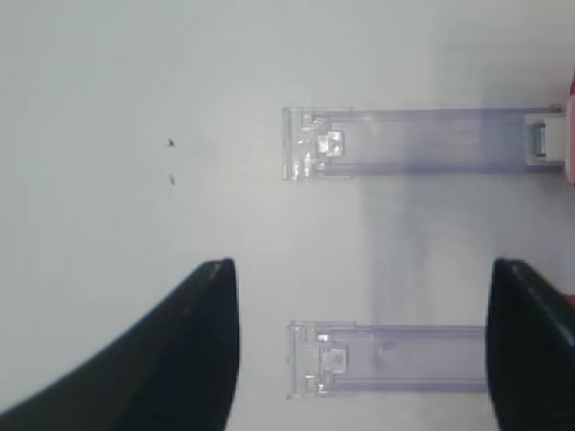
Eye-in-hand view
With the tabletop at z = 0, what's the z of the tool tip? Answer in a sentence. I'd estimate 22.0 centimetres.
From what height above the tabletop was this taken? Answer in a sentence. The camera is at 34.0 centimetres.
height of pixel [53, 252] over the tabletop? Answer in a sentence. Its height is 0.0 centimetres.
